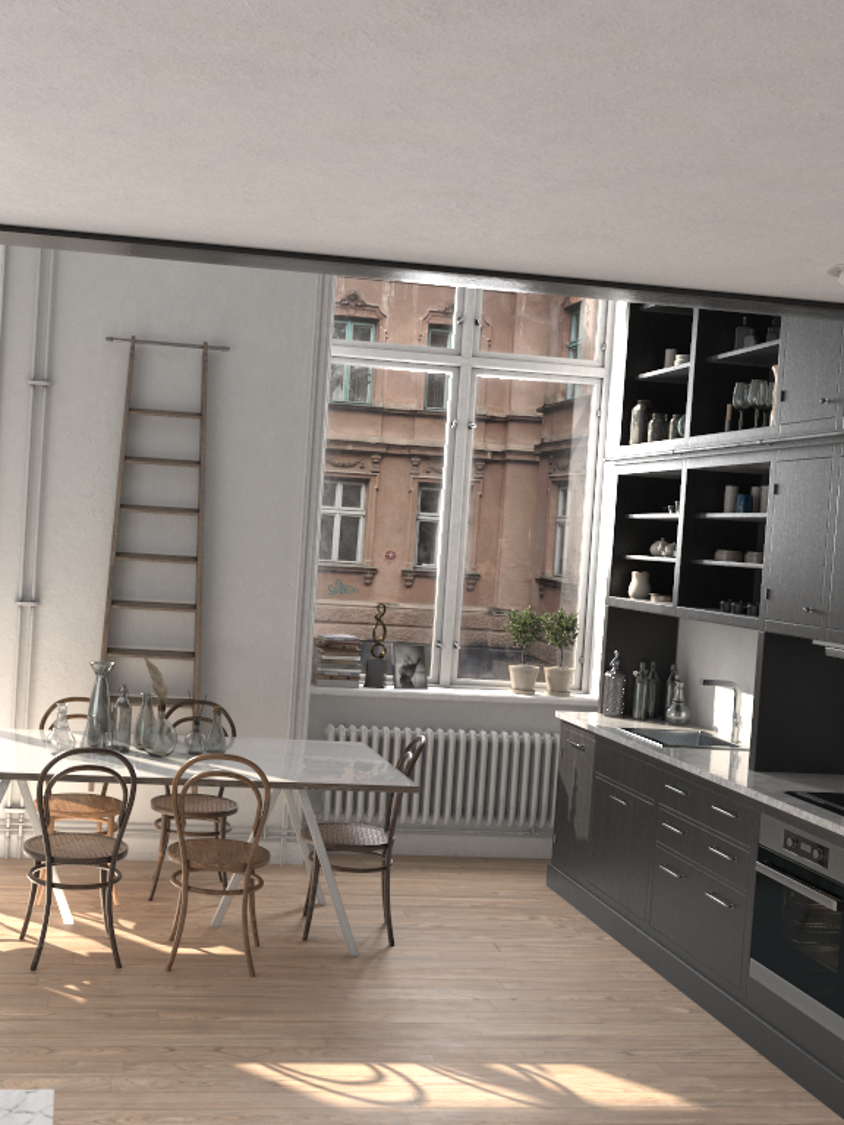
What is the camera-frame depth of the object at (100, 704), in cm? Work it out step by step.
Edges: (100, 661), (97, 747)
Physical span across the view ≈ 39.7 cm
Apparent span = √((100 - 97)² + (747 - 661)²) = 86 px
Focal length ≈ 1300 px
Depth = focal length × physical span / apparent span = 1300 × 39.7 / 86 = 600.1 cm
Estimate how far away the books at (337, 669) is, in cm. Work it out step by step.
Edges: (313, 671), (361, 670)
Physical span across the view ≈ 27.8 cm
Apparent span = √((361 - 313)² + (671 - 670)²) = 48 px
Depth = focal length × physical span / apparent span = 1300 × 27.8 / 48 = 752.9 cm
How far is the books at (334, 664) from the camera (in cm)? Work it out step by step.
Edges: (312, 664), (362, 665)
Physical span across the view ≈ 28.5 cm
Apparent span = √((362 - 312)² + (665 - 664)²) = 50 px
Depth = focal length × physical span / apparent span = 1300 × 28.5 / 50 = 741.0 cm
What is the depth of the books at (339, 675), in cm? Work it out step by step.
Edges: (311, 676), (361, 675)
Physical span across the view ≈ 28.3 cm
Apparent span = √((361 - 311)² + (676 - 675)²) = 50 px
Depth = focal length × physical span / apparent span = 1300 × 28.3 / 50 = 735.8 cm
